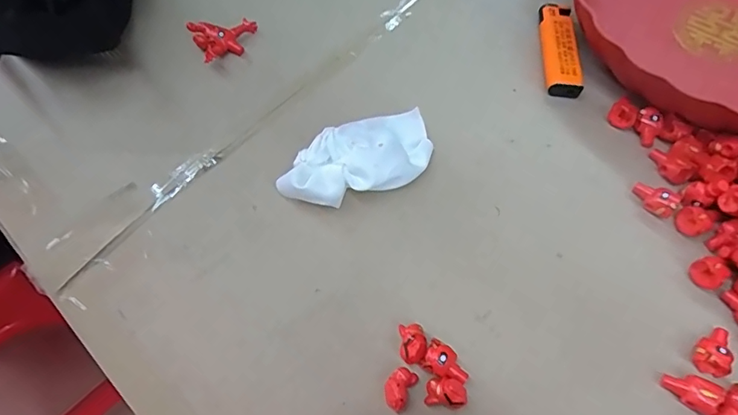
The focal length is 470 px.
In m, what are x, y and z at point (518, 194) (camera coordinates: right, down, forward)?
(0.093, -0.008, 0.295)

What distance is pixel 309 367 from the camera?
0.26 m

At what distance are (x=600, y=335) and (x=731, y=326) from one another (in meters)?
0.07

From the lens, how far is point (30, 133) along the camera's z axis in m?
0.33

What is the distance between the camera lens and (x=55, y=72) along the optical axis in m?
0.35

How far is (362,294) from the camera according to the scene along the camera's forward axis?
27.2 centimetres

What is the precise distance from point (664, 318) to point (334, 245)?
19.0 centimetres

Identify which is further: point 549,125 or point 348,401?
point 549,125

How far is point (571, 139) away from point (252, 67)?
23.1cm

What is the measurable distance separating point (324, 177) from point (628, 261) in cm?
18.6

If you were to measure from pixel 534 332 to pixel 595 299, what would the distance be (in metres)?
0.04

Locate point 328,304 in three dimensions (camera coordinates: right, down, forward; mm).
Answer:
(-23, 56, 271)

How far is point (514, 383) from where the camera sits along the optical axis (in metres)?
0.25

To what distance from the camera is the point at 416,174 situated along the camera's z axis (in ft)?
0.97

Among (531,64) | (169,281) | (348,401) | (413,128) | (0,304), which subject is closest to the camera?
(348,401)

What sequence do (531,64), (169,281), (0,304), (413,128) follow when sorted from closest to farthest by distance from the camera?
(169,281) < (413,128) < (531,64) < (0,304)

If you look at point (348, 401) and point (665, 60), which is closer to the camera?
point (348, 401)

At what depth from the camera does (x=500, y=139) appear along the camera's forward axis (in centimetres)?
31.3

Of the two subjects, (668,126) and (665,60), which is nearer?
(668,126)

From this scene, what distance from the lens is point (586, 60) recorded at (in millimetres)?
341

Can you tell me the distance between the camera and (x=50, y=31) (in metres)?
0.34

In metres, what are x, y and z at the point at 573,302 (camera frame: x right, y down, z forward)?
(0.116, 0.054, 0.270)
